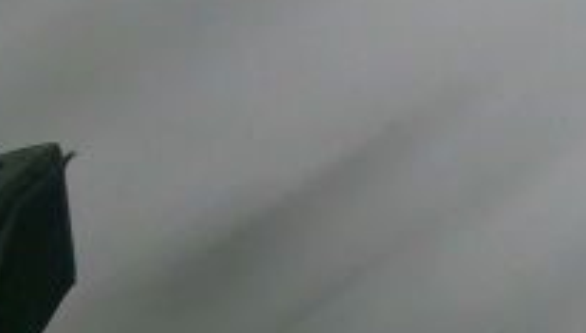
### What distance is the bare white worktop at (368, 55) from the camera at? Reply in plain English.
14.1 cm, roughly.

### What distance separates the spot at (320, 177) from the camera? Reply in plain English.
Looks like 14.0 cm.

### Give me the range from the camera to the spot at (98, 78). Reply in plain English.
Its depth is about 13.5 cm.

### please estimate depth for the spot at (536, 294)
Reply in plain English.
About 14.5 cm from the camera.

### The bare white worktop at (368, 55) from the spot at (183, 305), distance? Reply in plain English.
approx 7.0 cm

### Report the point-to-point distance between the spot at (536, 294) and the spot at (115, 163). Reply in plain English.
Roughly 10.0 cm.

